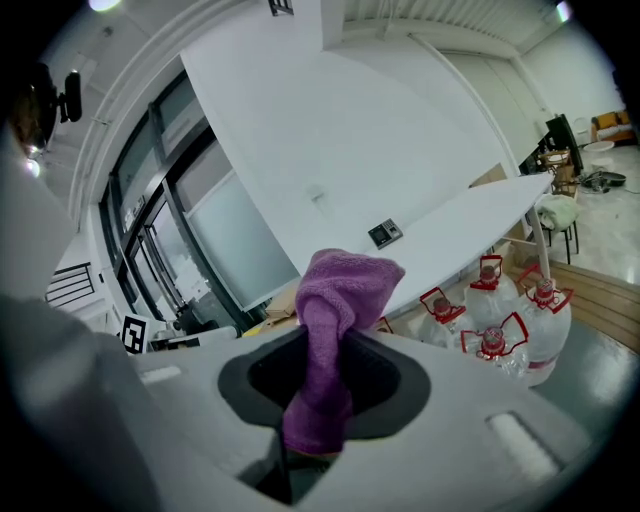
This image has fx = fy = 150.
**Estimate how far from the lens point column 257, row 132 is. I need it in centimeters. Return JSON.**
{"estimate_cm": 86.3}

**Point column 312, row 243 is less than 40 cm from camera, true? Return JSON.**
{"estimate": false}

**What is the distance between the camera and point column 447, row 190? I need it in centimeters. Return JSON.**
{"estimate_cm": 87.2}

**What is the distance between the camera and point column 183, row 289? I need it in centimeters. Return JSON.**
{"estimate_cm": 145.5}

**What's the range from the camera to point column 364, row 231? I need it in centimeters. Return JSON.**
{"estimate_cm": 95.8}

